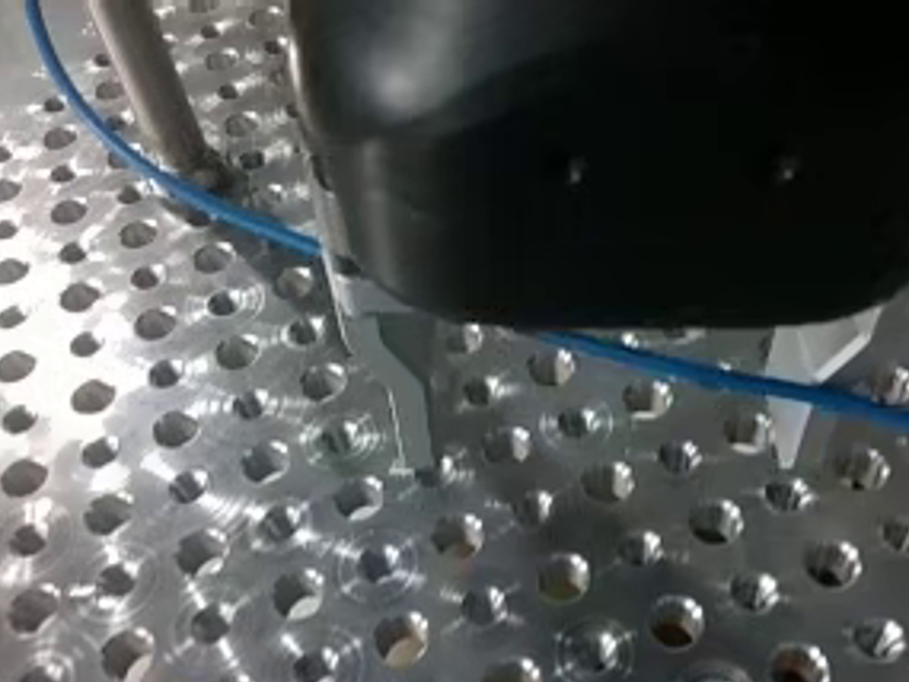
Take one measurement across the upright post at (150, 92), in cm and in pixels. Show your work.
True span: about 1.0 cm
Endpoints: (132, 101), (179, 80)
Apparent span = sqrt((179 - 132)^2 + (101 - 80)^2) = 51 px
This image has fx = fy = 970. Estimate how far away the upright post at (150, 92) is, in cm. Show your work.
Distance = focal length * true span / apparent span = 970 * 1.0 / 51 = 19.0 cm
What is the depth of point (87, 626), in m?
0.164
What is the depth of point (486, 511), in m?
0.173
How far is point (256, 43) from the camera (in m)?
0.258
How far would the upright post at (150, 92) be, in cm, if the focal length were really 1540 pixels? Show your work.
Distance = focal length * true span / apparent span = 1540 * 1.0 / 51 = 30.2 cm
